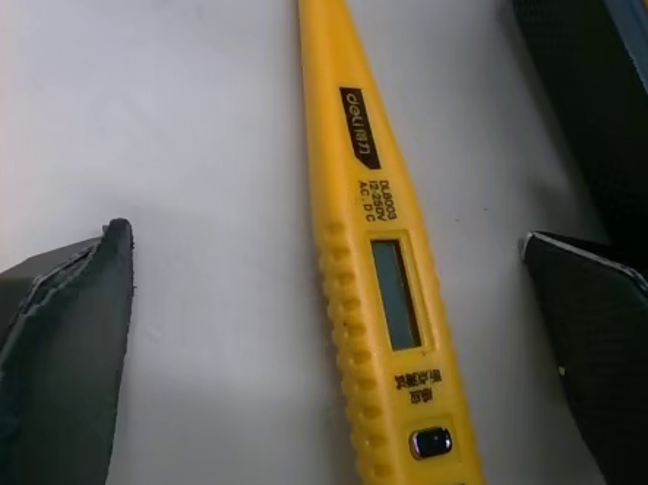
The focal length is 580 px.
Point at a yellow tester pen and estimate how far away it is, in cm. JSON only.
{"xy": [383, 303], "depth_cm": 8.8}
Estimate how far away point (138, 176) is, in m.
0.107
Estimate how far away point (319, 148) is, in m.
0.097
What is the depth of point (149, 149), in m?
0.108
